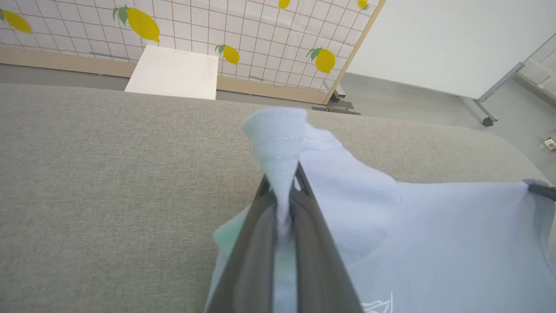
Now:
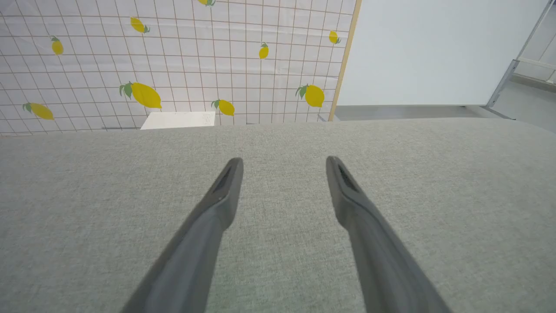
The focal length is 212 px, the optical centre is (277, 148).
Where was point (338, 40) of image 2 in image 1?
[366, 6]
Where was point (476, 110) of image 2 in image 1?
[468, 102]
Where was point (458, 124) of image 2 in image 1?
[456, 142]
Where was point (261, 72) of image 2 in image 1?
[276, 24]
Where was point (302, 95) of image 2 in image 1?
[313, 58]
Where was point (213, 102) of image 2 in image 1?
[217, 46]
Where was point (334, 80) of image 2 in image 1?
[350, 48]
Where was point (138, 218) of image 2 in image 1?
[191, 221]
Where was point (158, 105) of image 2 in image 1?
[156, 38]
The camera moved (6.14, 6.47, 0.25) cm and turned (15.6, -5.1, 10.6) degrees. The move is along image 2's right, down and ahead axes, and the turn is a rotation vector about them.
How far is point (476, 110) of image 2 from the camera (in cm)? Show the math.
Match in image 1: (468, 102)
Lens distortion: too large to triangulate
Estimated depth: about 134.9 cm
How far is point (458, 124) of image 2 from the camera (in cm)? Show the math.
Match in image 1: (456, 142)
Lens distortion: too large to triangulate
Estimated depth: about 34.7 cm
